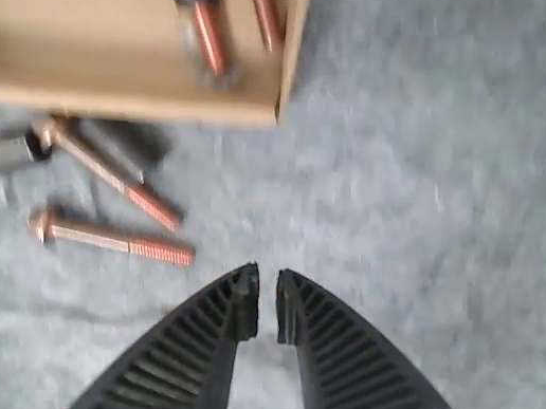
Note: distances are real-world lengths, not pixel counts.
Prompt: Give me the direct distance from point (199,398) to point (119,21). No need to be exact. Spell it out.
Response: eighteen centimetres

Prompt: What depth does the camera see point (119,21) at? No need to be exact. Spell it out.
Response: twenty-one centimetres

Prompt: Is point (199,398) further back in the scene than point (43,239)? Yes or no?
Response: no

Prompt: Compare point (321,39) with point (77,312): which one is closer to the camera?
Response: point (321,39)

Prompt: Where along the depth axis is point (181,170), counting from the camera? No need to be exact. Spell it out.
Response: twenty-two centimetres

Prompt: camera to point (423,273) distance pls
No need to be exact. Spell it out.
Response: twenty-three centimetres

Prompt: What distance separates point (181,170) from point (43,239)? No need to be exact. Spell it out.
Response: eight centimetres

